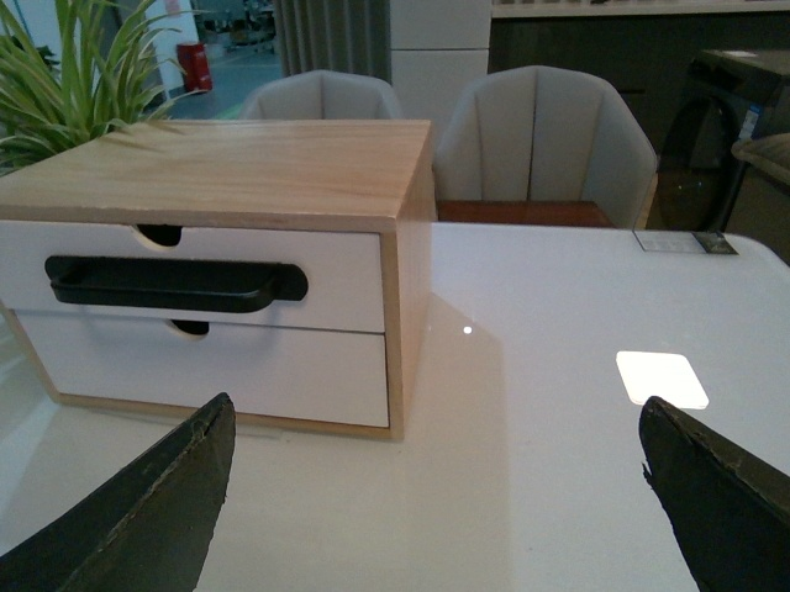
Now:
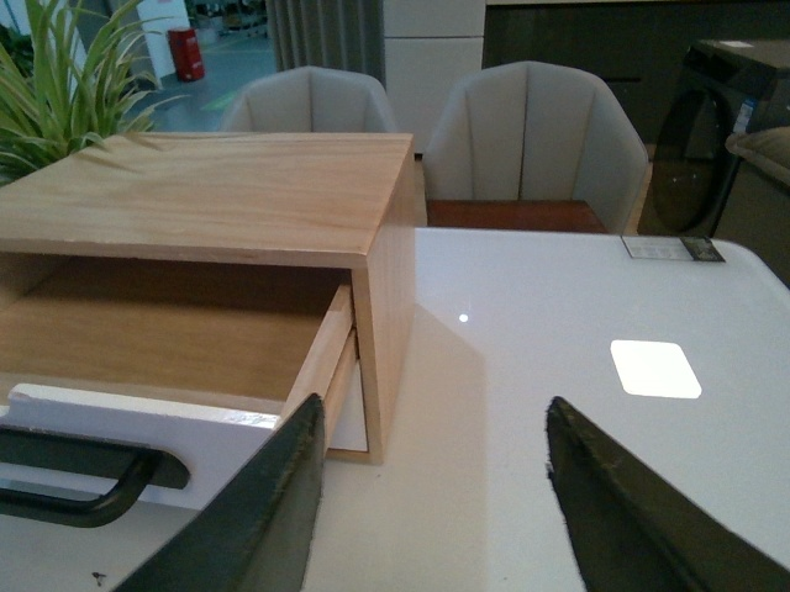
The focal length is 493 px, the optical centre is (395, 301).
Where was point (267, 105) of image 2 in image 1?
[279, 108]
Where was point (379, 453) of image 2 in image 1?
[400, 428]
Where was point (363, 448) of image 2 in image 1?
[383, 423]
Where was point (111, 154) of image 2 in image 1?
[135, 138]
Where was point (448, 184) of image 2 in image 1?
[457, 185]
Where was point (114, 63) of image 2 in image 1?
[136, 56]
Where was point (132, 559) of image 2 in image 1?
hidden
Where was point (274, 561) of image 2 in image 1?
on the gripper
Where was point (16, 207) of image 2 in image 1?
[46, 181]
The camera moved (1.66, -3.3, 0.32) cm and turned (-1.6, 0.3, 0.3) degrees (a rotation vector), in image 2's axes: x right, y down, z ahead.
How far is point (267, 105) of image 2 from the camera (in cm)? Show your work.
In image 1: (279, 108)
Lens distortion: small
Corrected for the turn = (279, 108) rotated by (1.6, -0.3, -0.3) degrees = (274, 92)
Shift in y = 92 − 105 = -13 px
Pixels from centre = 92 − 301 = -209 px
Depth = (focal length × move down − pixels from centre × move ahead) ÷ shift = (493 × (-3.3) − (-209) × 0.32) ÷ (-13) = (-1626.9 − (-66.88)) ÷ (-13) = -1560.02 ÷ (-13) = 120.0 cm
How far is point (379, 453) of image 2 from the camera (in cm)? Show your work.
In image 1: (400, 428)
Lens distortion: small
Corrected for the turn = (400, 428) rotated by (1.6, -0.3, -0.3) degrees = (398, 413)
Shift in y = 413 − 453 = -40 px
Pixels from centre = 413 − 301 = 112 px
Depth = (focal length × move down − pixels from centre × move ahead) ÷ shift = (493 × (-3.3) − 112 × 0.32) ÷ (-40) = (-1626.9 − 35.84) ÷ (-40) = -1662.74 ÷ (-40) = 41.6 cm
